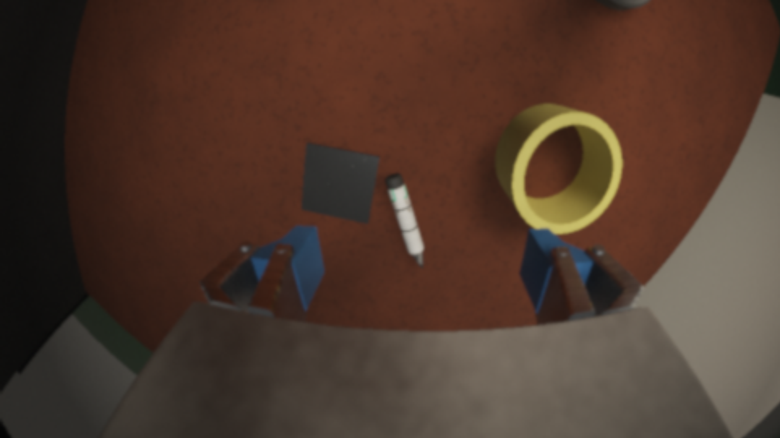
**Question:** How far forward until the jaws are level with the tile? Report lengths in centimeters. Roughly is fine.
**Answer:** 13

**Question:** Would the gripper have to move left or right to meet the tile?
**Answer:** left

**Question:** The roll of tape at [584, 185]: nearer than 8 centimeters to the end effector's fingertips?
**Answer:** no

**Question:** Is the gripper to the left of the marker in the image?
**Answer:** no

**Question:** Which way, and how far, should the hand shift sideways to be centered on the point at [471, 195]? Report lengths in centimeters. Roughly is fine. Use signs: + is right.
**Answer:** +4

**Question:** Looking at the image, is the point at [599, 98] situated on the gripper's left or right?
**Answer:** right

